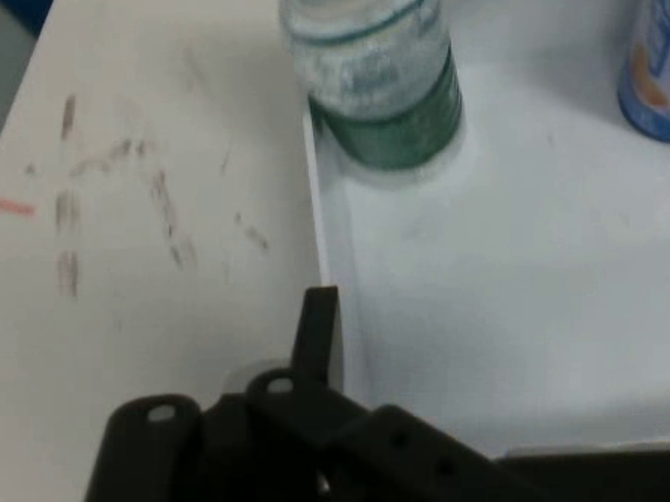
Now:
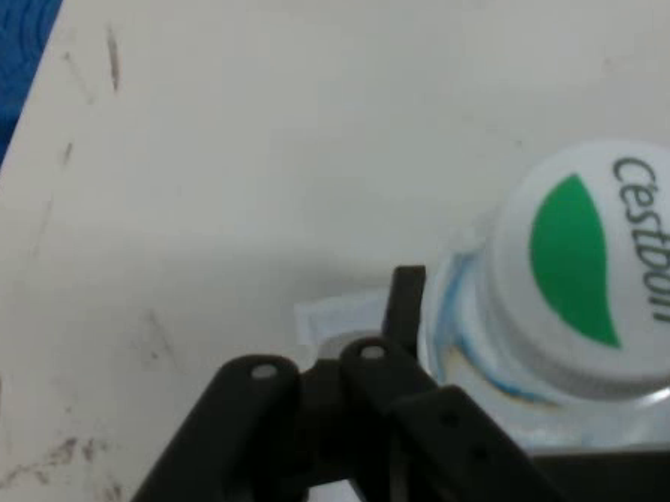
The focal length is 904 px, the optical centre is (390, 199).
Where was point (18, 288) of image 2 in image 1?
[88, 34]
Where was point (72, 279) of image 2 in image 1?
[129, 28]
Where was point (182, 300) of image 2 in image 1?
[213, 44]
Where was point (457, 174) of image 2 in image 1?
out of view
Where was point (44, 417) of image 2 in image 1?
[107, 125]
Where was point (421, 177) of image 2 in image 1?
out of view
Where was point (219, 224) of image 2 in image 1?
out of view
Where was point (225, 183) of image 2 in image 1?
out of view
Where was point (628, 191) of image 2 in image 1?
out of view
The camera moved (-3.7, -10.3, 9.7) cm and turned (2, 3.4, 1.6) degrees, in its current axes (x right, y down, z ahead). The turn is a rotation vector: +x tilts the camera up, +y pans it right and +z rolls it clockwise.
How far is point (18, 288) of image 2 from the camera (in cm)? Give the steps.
In image 1: (88, 34)
Lens distortion: small
Corrected for the turn = (88, 34) rotated by (-2, -3.4, -1.6) degrees = (25, 73)
Parallax in y = 73 - 288 = -215 px
Pixels from centre = 73 - 199 = -126 px
Depth = (focal length * move down - pixels from centre * move ahead) / parallax = (904 * (-10.3) - (-126) * 9.7) / (-215) = (-9311.2 - (-1222.2)) / (-215) = -8089 / (-215) = 37.6 cm
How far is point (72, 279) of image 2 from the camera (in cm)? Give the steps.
In image 1: (129, 28)
Lens distortion: small
Corrected for the turn = (129, 28) rotated by (-2, -3.4, -1.6) degrees = (67, 66)
Parallax in y = 66 - 279 = -213 px
Pixels from centre = 66 - 199 = -133 px
Depth = (focal length * move down - pixels from centre * move ahead) / parallax = (904 * (-10.3) - (-133) * 9.7) / (-213) = (-9311.2 - (-1290.1)) / (-213) = -8021.1 / (-213) = 37.7 cm
